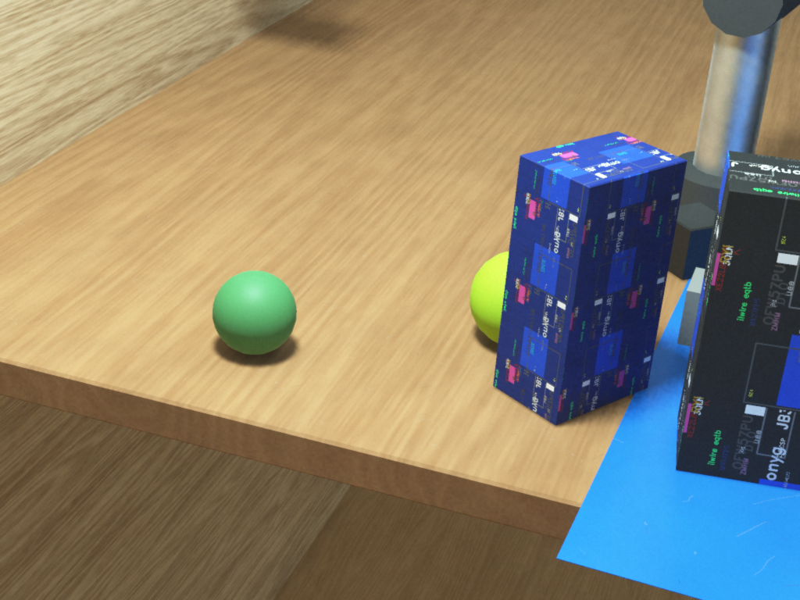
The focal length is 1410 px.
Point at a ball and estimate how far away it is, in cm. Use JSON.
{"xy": [254, 312], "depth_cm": 93.8}
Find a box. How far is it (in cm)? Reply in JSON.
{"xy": [586, 273], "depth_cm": 87.2}
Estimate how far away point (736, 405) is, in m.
0.851
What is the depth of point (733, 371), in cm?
84.2
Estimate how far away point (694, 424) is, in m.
0.862
